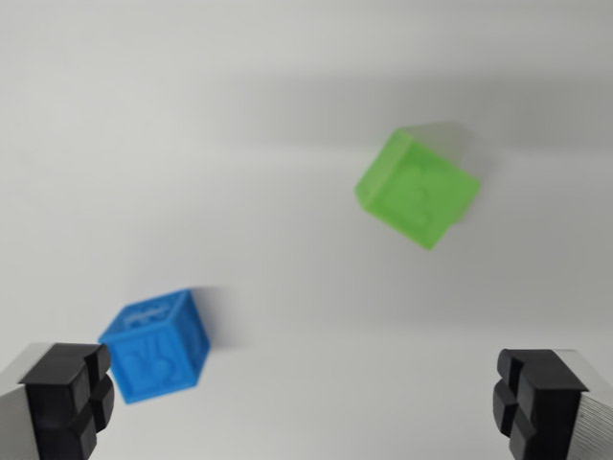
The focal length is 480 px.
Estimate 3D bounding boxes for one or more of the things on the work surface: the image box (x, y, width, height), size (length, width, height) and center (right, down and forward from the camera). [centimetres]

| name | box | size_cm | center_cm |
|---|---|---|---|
| green block | [355, 129, 125, 120] | [5.9, 5.3, 5.5] | [7.1, -3.0, 32.9] |
| blue block | [100, 290, 110, 113] | [5.7, 5.6, 5.3] | [-10.8, 8.2, 36.4] |

